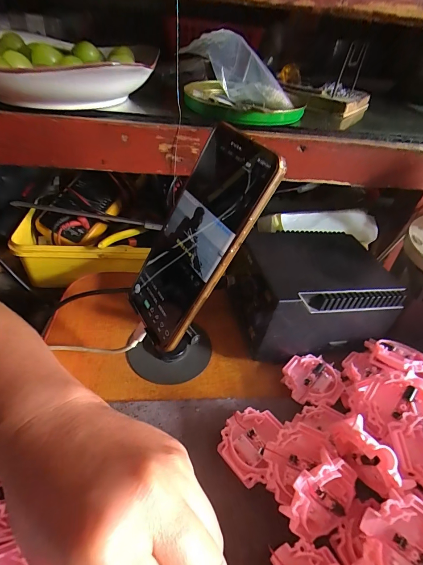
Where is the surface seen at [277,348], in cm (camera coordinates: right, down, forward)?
(6.3, 6.3, 30.0)

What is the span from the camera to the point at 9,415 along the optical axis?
0.570 ft

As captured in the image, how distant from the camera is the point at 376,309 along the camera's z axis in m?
0.295

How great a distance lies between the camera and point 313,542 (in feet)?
0.657

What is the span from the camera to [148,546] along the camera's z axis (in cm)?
12.1

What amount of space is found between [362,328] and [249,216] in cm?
18.9

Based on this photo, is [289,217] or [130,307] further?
[289,217]

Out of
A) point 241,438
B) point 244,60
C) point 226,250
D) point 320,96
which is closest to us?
point 226,250

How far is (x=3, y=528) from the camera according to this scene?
189 millimetres

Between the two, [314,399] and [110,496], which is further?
[314,399]

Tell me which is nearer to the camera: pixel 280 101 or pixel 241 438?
pixel 241 438

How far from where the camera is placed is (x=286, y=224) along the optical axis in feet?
1.288

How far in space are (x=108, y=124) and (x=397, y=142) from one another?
0.295 m

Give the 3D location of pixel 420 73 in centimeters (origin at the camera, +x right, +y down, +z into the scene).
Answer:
(36.7, -36.7, 55.3)

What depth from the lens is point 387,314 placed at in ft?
1.000

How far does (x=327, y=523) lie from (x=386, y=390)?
0.104 m

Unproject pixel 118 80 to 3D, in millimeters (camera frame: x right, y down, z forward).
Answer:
(-79, -172, 269)

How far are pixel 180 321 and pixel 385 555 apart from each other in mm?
179

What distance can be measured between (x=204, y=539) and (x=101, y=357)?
20.0 cm

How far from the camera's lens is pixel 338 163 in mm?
339

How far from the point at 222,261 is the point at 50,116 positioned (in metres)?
0.218

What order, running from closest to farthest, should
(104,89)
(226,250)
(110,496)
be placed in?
(110,496), (226,250), (104,89)

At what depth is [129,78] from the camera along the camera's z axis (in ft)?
0.896
